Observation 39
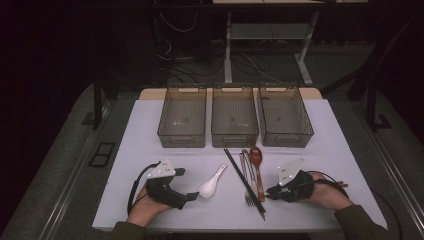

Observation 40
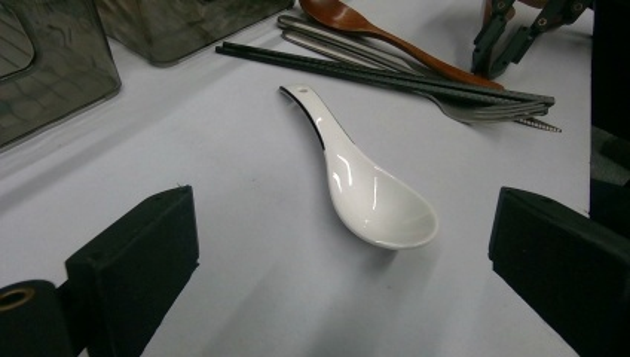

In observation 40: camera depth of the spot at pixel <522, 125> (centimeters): 23.3
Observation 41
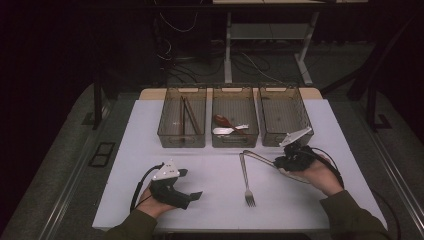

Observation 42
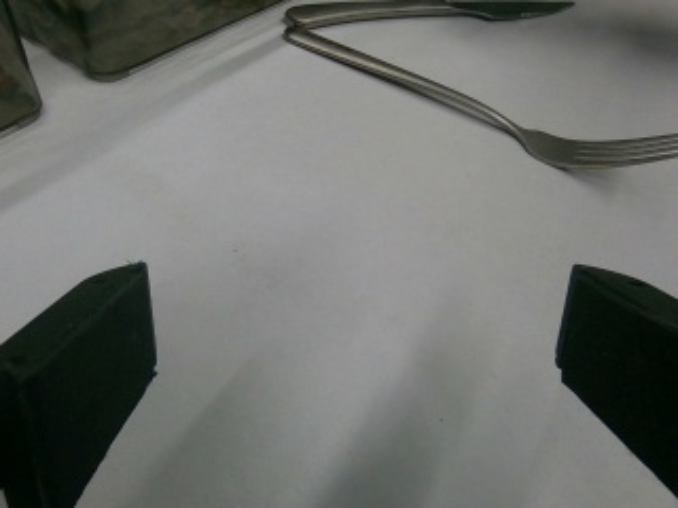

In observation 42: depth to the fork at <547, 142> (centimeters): 21.8
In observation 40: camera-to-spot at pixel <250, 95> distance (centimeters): 20.4
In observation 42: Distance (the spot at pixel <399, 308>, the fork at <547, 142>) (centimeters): 12.4
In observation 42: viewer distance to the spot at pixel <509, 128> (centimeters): 22.1
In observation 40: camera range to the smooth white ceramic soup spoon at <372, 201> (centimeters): 15.3
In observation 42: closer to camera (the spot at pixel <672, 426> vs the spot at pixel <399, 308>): spot at pixel <672, 426>
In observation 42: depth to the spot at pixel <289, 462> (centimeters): 11.5
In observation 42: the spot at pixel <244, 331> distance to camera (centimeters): 13.5
